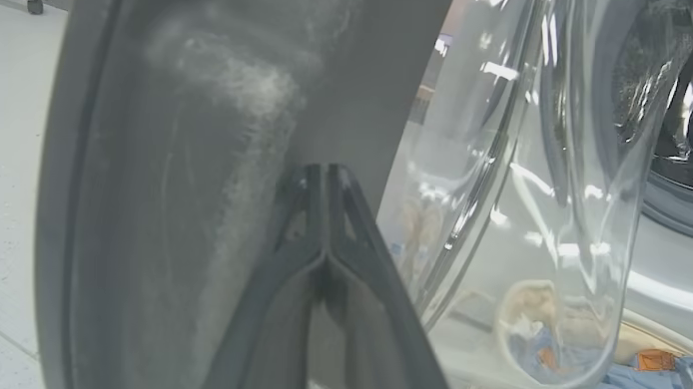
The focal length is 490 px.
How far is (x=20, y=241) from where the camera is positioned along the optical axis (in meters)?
0.69

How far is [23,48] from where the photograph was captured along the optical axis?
1.12 m

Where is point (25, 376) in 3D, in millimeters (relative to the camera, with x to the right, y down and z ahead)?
(-353, 200, 550)

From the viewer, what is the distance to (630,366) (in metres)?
0.51

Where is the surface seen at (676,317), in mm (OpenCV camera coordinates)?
(332, 124, 513)

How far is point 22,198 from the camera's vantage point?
751mm

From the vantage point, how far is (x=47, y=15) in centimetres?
130.4

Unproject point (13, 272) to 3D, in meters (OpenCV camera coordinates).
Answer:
(-0.441, 0.104, 0.648)

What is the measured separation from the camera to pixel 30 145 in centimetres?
85.2

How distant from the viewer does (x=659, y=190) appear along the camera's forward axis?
0.48 metres

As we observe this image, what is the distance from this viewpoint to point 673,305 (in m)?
0.51

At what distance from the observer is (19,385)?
21.30 inches
